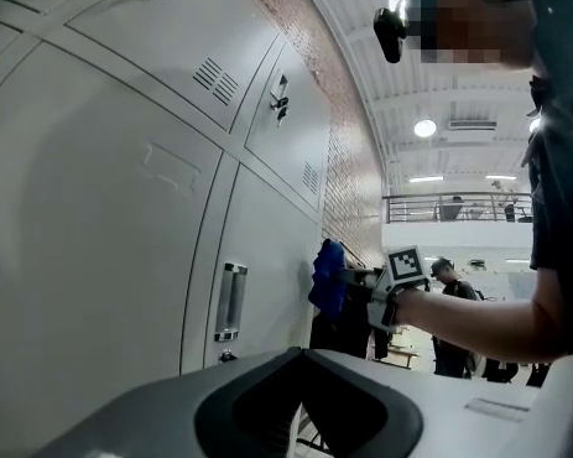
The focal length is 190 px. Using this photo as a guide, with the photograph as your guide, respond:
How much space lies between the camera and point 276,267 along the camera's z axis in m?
0.327

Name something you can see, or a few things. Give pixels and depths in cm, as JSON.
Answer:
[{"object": "cloth", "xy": [328, 276], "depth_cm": 38.6}]

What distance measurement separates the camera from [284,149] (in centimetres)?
37.8

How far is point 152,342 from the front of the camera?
148mm

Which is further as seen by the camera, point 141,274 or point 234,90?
point 234,90

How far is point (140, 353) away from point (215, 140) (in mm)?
266

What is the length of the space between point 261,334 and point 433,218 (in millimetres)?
5992

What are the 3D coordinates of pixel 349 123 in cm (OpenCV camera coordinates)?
(90.4, -160.5, 257.8)

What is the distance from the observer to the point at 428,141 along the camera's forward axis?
411.0 cm

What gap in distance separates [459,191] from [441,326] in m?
6.593

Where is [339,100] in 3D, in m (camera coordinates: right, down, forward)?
(0.686, -1.774, 2.307)

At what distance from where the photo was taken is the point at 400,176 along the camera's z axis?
5.234m

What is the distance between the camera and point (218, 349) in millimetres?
208

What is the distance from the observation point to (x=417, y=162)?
471.5 centimetres

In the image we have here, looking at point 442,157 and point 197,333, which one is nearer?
point 197,333

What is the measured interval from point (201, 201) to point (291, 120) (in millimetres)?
312

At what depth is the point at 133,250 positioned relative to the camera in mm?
151

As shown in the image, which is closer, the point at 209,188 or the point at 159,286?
the point at 159,286
